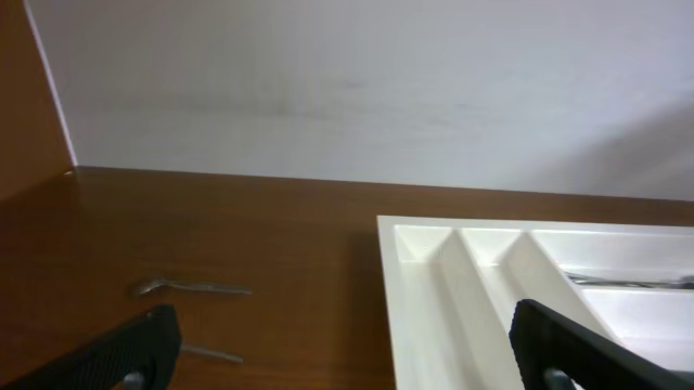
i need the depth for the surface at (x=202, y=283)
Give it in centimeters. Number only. 38.1
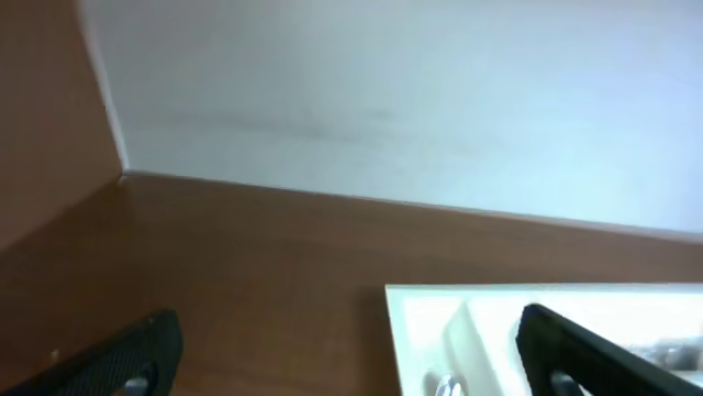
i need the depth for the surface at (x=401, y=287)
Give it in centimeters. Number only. 41.1
